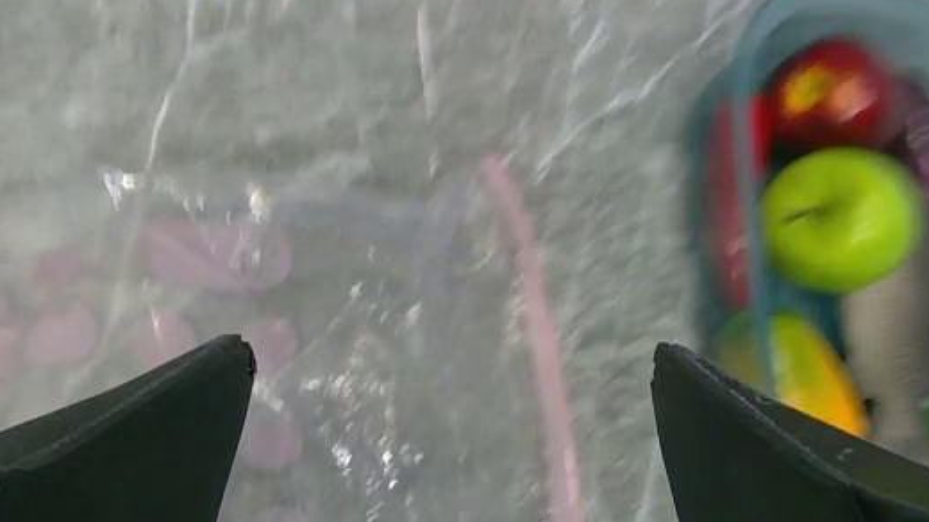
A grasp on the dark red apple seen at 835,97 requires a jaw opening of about 6.8 cm.
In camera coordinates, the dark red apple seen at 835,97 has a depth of 38.2 cm.
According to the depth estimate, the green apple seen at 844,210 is 35.8 cm from the camera.
